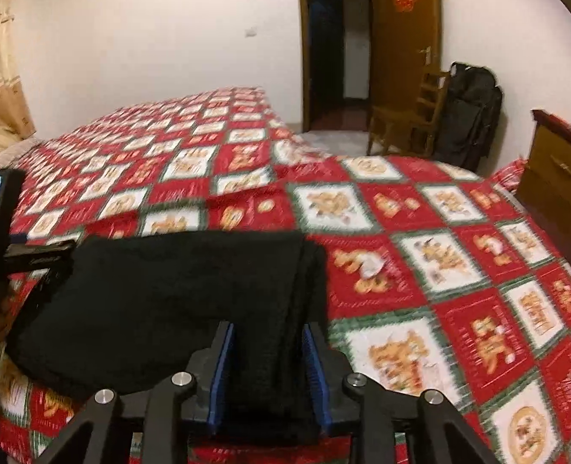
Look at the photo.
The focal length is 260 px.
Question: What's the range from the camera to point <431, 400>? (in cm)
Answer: 5.9cm

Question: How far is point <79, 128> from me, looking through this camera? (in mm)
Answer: 1200mm

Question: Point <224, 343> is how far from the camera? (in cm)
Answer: 9.3cm

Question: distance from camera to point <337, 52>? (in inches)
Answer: 127.5in

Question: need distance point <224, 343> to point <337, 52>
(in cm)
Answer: 428.5cm

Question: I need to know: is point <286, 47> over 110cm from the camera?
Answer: yes

